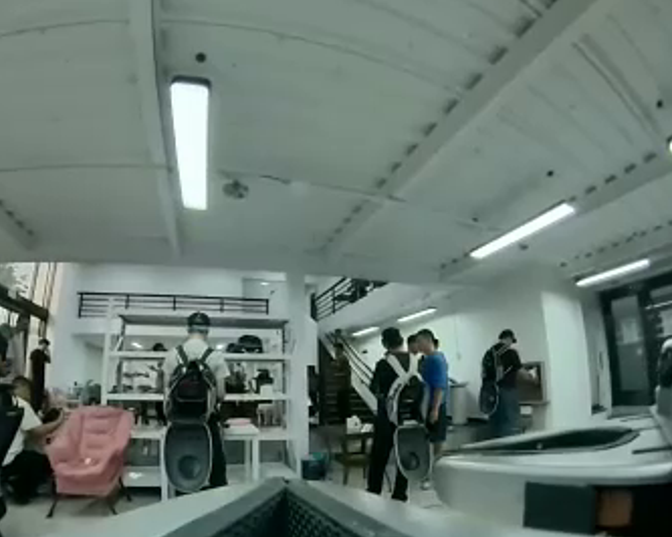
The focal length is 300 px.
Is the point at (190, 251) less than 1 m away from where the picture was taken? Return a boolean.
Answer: False
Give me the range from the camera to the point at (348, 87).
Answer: Approximately 1.83 m.
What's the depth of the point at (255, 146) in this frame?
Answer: Approximately 2.20 m.
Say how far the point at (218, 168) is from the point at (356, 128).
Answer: Approximately 1.10 m.
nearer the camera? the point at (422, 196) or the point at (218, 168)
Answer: The point at (218, 168).
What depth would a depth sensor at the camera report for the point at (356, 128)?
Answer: Approximately 2.16 m.
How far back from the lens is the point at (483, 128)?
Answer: Approximately 2.17 m.
